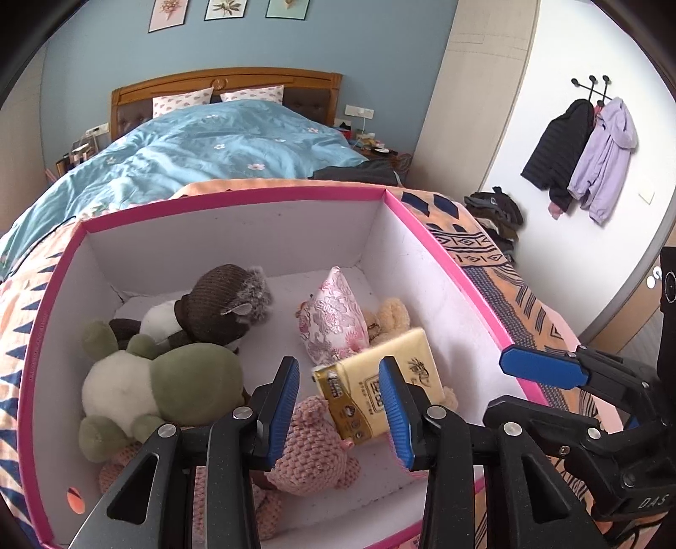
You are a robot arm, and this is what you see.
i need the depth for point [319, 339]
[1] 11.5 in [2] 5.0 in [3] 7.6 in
[3]
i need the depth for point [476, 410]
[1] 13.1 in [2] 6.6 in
[2]
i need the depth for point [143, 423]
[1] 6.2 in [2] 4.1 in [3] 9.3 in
[2]
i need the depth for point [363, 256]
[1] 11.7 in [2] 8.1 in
[1]
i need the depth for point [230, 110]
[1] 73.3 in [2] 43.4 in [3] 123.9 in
[2]
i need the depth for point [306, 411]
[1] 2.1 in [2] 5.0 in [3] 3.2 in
[2]
